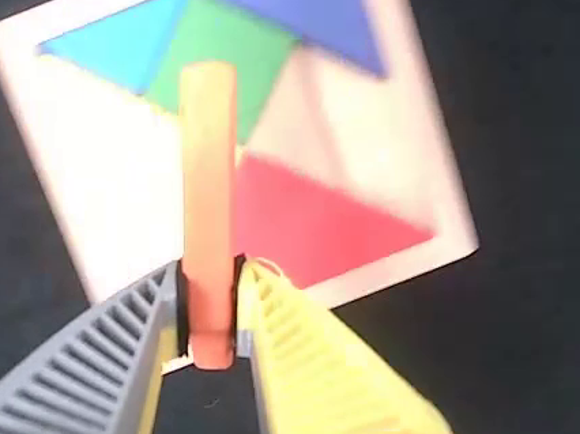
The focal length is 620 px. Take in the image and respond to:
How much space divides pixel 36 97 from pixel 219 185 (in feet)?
0.307

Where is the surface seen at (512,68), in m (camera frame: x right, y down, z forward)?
(0.071, -0.048, 0.206)

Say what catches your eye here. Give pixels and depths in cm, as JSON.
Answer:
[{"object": "square wooden tray", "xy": [403, 41], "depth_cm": 19.4}, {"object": "light blue triangle", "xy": [123, 41], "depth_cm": 18.1}, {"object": "red triangle", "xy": [312, 219], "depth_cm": 20.3}]

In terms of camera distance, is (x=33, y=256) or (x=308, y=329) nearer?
(x=308, y=329)

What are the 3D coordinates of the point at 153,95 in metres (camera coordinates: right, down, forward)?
(-0.042, -0.037, 0.185)

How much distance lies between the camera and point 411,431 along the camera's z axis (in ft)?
0.284

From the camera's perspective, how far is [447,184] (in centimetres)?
20.8

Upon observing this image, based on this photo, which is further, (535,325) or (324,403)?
(535,325)

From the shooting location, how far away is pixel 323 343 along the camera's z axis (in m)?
0.106

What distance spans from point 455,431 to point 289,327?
144 mm

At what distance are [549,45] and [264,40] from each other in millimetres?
92

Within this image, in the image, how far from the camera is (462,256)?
216 mm

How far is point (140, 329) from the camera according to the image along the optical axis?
104 mm

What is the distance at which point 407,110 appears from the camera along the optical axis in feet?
0.656

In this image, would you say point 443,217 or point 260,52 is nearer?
point 260,52

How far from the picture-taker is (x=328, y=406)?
9.2 centimetres

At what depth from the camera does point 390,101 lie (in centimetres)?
19.9

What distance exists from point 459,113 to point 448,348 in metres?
0.080
